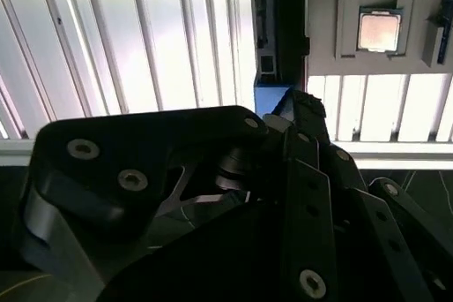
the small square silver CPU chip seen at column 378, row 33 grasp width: 32 mm
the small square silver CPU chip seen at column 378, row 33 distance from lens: 292 mm
